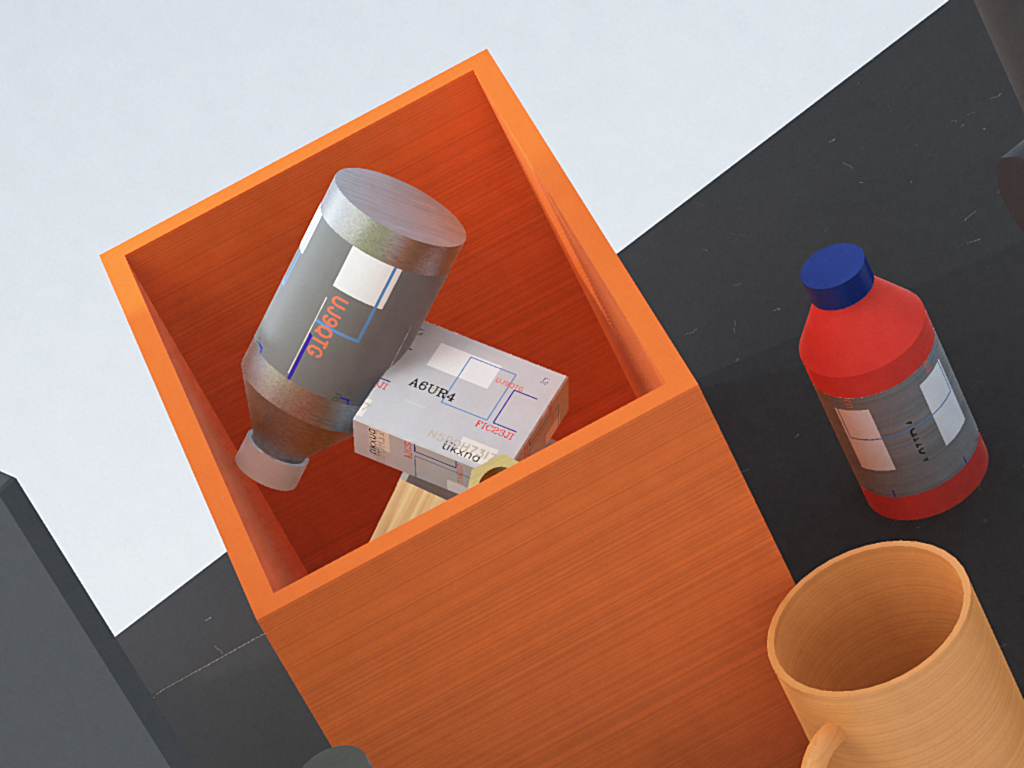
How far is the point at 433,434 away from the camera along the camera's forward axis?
1.895m

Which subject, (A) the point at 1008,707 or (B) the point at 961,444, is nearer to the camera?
(A) the point at 1008,707

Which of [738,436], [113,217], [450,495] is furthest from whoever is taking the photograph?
[113,217]

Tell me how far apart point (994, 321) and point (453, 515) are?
0.412 metres

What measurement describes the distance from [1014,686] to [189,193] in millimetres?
2301

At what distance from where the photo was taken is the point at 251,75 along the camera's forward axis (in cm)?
414.6

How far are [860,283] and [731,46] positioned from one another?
1.957 metres

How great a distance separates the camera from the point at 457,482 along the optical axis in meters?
1.898

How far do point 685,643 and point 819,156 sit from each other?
46.5 centimetres

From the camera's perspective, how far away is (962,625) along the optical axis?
1.763 m

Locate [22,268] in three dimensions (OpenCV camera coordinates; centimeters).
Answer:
(-45.0, -10.6, 405.0)

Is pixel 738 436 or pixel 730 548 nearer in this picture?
pixel 730 548

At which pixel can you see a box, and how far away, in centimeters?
(458, 409), 190.3 centimeters

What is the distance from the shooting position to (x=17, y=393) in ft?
12.799

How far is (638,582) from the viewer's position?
5.925ft

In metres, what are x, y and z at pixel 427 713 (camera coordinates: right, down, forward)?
(-0.035, 0.135, 1.809)

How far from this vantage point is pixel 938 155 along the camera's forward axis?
7.189 ft

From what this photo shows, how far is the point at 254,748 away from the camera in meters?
2.042
